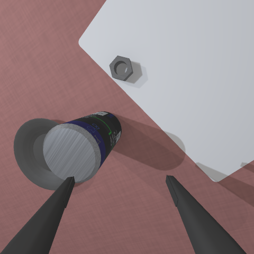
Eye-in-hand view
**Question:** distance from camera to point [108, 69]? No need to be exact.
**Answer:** Roughly 23 centimetres

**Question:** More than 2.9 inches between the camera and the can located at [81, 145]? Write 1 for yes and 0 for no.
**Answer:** 1

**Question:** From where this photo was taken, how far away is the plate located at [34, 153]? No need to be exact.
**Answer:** Roughly 29 centimetres

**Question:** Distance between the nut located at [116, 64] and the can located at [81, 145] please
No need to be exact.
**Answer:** Roughly 15 centimetres

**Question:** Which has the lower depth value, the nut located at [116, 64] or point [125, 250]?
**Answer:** The nut located at [116, 64]

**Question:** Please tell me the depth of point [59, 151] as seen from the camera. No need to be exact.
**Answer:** Roughly 14 centimetres

